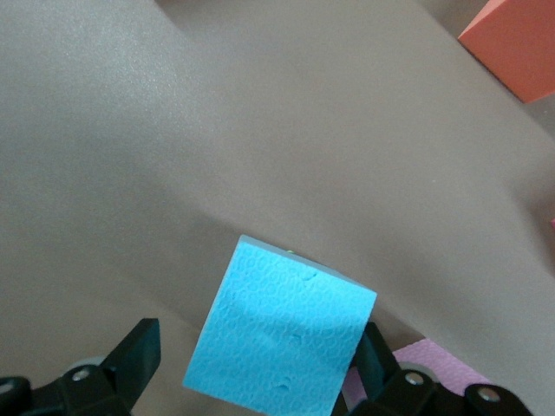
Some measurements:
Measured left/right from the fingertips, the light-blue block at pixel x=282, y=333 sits 1.1 cm to the right.
